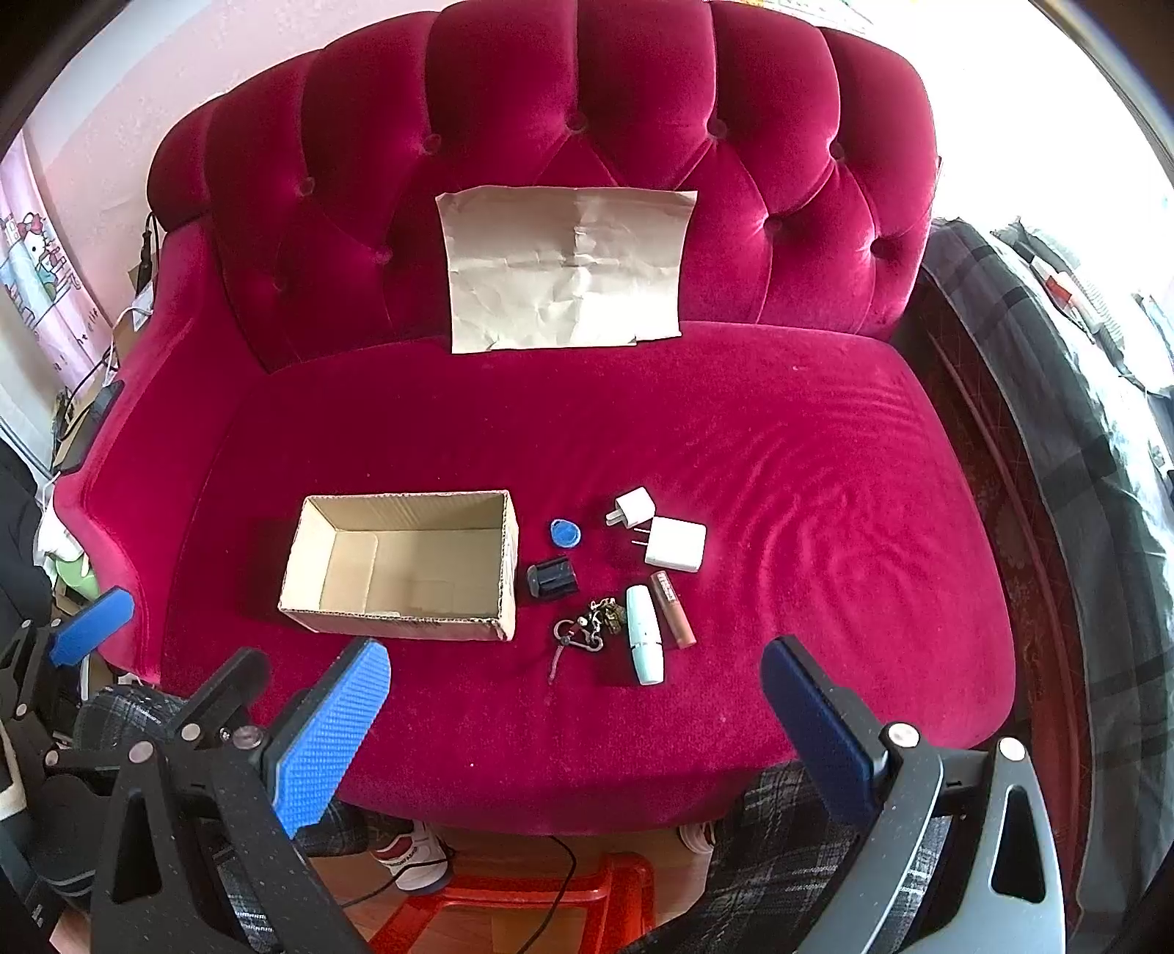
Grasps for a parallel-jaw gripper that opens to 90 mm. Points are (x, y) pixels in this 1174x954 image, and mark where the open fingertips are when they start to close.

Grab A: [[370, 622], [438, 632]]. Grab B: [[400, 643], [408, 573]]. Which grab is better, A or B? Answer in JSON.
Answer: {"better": "B", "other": "too_narrow"}

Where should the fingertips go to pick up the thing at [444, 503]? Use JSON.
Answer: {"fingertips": [[387, 643], [395, 578]]}

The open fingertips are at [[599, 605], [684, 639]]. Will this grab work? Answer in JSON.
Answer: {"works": false, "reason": "blocked"}

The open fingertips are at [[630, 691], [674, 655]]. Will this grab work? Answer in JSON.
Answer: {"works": true}

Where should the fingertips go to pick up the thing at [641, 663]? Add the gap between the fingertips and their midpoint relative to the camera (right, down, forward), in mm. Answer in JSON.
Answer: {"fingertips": [[616, 639], [668, 632]], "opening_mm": 47, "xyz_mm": [55, 109, 376]}

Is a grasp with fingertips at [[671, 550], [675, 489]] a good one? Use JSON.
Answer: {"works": false, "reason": "finger_hits_object"}

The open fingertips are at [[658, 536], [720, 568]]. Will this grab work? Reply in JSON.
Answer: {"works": false, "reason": "finger_hits_object"}

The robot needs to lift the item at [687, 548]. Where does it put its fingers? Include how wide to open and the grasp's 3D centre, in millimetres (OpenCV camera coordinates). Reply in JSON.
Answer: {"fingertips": [[637, 541], [710, 556]], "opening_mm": 69, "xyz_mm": [88, 36, 411]}

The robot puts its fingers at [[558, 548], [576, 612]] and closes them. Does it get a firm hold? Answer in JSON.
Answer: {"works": true}

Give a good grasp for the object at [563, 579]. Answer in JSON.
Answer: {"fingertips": [[557, 546], [572, 616]]}

